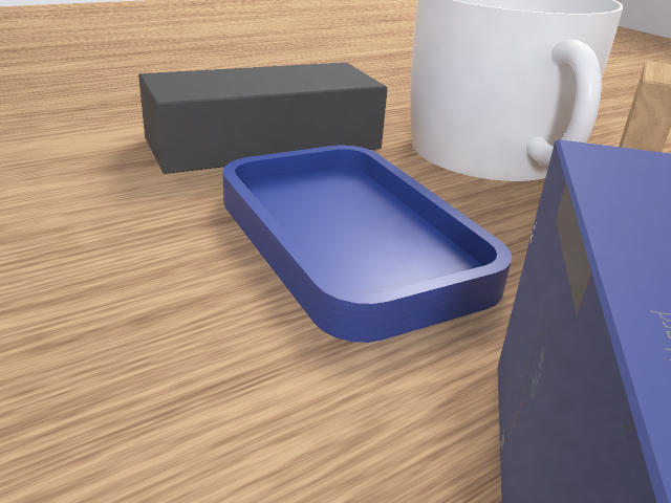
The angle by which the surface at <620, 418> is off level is 90°.
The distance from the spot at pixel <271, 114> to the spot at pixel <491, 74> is 10.5 cm.
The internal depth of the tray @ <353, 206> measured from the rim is 1.0 cm.
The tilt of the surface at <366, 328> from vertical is 0°.
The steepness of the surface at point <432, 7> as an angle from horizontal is 90°.
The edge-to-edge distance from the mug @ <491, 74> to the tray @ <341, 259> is 4.0 cm.
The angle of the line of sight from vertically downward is 59°.
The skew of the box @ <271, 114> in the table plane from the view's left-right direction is 24°.
